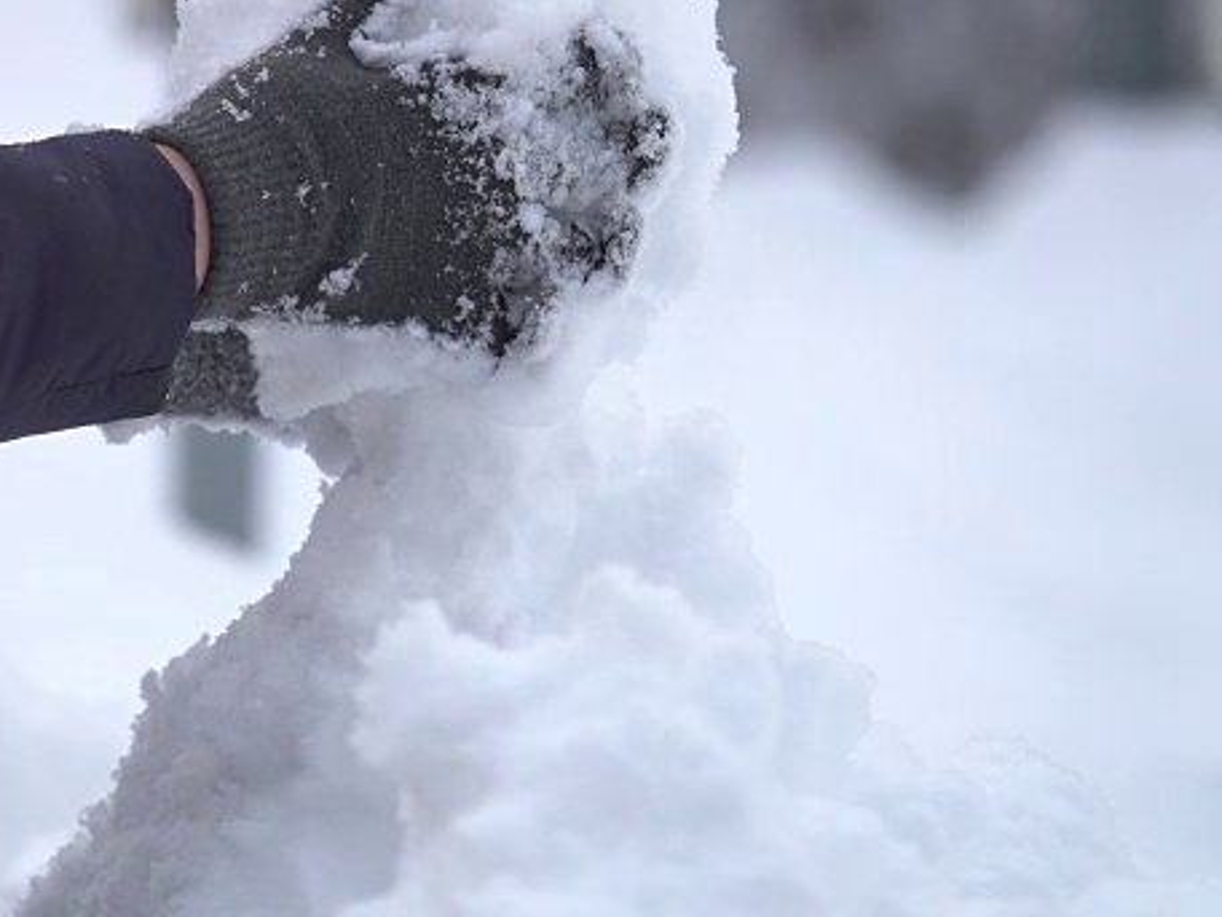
Operator: How long would the ribbed knit cuff at 253,205 be if I held it up to a ruler? Report lengths in inches. No need to be exact. Reply in plain English.
Robot: Roughly 3 inches at its longest.
